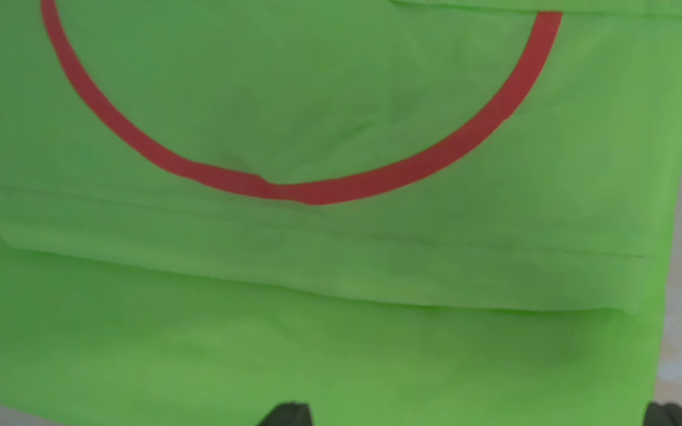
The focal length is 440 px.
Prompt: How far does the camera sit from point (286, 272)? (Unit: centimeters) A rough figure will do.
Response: 14

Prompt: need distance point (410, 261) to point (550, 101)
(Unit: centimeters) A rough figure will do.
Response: 6

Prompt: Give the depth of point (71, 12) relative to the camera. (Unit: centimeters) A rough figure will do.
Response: 16

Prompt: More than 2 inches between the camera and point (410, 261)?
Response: Yes

